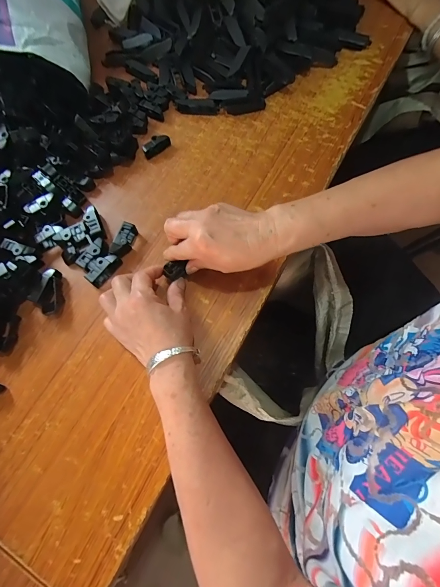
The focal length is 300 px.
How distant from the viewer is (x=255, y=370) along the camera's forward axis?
0.643m

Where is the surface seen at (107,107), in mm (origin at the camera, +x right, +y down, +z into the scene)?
(-181, -298, 478)

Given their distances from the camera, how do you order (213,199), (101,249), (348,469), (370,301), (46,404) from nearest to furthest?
1. (348,469)
2. (46,404)
3. (101,249)
4. (213,199)
5. (370,301)

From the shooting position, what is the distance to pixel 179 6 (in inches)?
20.02

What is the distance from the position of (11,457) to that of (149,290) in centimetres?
24.5

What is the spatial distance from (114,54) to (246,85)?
0.832 ft

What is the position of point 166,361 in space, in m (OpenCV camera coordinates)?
(-0.057, 0.072, 0.318)

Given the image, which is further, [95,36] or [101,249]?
[95,36]

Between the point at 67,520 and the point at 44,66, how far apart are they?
1.980 feet

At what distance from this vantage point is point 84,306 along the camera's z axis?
15.76 inches

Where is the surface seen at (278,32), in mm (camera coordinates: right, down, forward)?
(99, -437, 502)

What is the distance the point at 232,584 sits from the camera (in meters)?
0.232

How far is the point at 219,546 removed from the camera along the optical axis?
0.246 m

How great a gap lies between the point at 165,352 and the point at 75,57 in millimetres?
482

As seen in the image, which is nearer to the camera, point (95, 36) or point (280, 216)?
point (280, 216)

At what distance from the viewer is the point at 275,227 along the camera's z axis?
318mm

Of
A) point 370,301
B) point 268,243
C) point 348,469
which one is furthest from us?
point 370,301

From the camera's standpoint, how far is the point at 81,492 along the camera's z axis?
0.327 metres

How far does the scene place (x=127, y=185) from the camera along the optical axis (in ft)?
1.525

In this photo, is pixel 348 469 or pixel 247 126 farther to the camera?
pixel 247 126

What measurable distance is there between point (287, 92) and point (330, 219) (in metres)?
0.334

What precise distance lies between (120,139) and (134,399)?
0.375m

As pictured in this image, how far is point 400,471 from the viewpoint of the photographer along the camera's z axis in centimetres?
20.3
